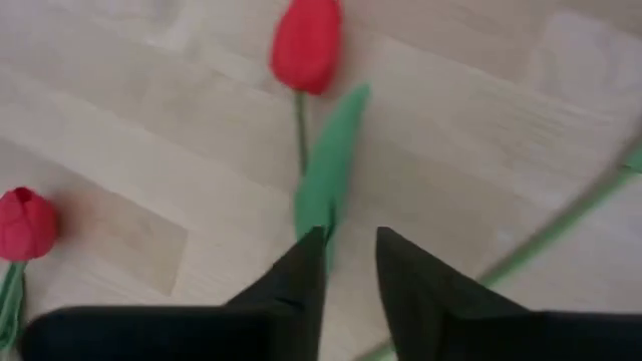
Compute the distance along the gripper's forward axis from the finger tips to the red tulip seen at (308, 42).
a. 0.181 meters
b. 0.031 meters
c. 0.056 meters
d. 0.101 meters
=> c
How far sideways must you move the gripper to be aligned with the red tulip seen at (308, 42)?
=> left: 0.017 meters
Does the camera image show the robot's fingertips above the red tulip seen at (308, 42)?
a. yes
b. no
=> b
